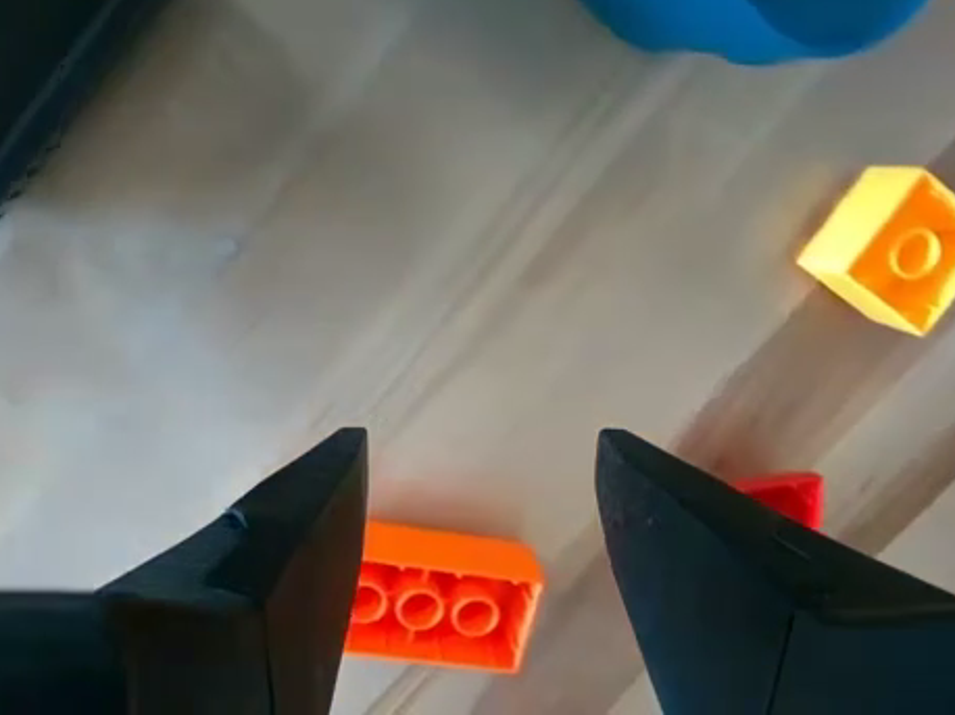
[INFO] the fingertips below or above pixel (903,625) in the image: above
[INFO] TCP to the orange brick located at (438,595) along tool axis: 6cm
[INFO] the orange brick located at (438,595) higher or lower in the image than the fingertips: lower
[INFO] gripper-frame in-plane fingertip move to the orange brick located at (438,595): left 1cm, down 8cm
